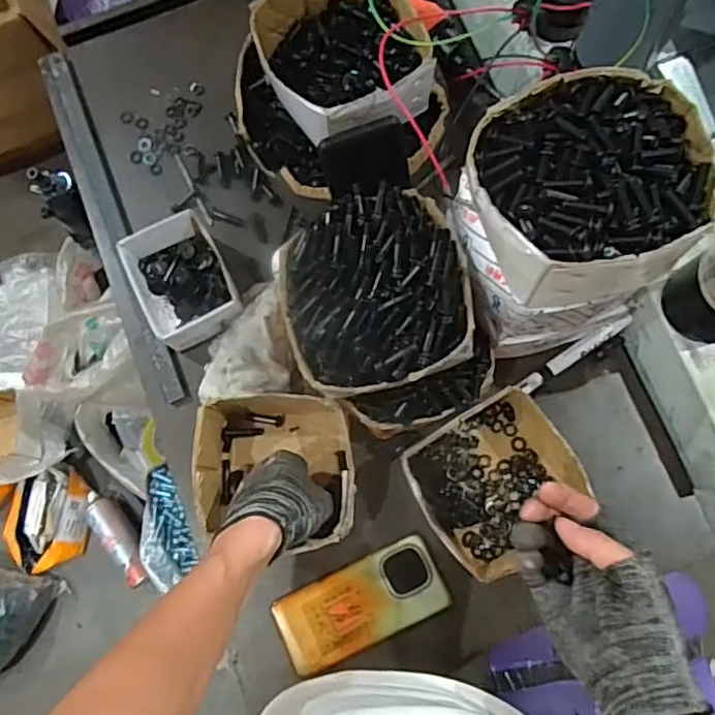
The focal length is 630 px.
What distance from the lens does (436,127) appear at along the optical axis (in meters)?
0.624

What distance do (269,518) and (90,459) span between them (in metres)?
0.914

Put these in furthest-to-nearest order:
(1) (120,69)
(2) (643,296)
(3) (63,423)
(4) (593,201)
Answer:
(3) (63,423) > (1) (120,69) > (2) (643,296) > (4) (593,201)

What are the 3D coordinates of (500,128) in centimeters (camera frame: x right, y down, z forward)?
(10.0, -16.0, 43.9)

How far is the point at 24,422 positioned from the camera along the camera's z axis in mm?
1203

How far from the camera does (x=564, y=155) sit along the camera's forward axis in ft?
1.420

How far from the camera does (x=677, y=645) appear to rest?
0.386m

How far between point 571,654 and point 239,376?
38.3 centimetres

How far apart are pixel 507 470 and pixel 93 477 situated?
3.124 ft

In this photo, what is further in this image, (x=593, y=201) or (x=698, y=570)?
(x=698, y=570)

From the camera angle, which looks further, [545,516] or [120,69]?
[120,69]

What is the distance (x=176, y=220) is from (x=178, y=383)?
173mm

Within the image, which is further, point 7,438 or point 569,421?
point 7,438

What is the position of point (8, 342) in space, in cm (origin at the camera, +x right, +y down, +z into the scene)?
(-70.3, -3.0, 126.3)

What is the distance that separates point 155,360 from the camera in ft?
2.194

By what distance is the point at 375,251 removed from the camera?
1.685ft

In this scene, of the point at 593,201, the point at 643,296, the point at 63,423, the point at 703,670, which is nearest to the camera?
the point at 593,201

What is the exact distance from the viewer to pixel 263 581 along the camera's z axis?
63.2 cm

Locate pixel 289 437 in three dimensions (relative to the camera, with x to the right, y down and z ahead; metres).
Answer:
(-0.071, 0.083, 0.653)

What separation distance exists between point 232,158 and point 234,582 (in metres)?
0.470

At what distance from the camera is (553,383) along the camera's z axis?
640 mm

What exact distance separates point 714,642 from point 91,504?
1.251 m

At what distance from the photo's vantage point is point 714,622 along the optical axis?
1233 mm
